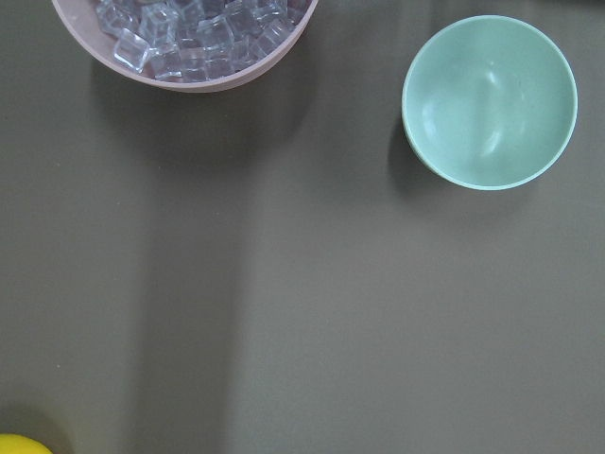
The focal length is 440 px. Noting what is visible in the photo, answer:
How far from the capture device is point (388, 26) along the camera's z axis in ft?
1.299

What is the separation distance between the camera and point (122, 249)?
15.61 inches

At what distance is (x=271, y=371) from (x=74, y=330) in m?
0.183

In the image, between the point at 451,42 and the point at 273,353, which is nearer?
the point at 451,42

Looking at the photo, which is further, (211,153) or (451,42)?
(211,153)

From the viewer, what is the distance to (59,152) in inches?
15.58

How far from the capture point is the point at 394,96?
1.300 ft

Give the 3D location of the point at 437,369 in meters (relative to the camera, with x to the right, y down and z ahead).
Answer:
(0.121, 0.131, 0.398)

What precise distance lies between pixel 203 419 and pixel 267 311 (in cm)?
11.4

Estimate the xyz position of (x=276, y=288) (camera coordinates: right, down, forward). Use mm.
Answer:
(-25, 57, 397)

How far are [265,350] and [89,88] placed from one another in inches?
11.26

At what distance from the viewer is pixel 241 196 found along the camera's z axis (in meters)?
0.396

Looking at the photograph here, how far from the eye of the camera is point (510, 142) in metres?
0.380

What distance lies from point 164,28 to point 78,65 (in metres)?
0.110

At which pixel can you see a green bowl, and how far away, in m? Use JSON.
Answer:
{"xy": [489, 102], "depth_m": 0.387}

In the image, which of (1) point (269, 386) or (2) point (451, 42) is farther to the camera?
(1) point (269, 386)

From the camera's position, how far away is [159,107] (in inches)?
15.58

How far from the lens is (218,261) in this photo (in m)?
0.397
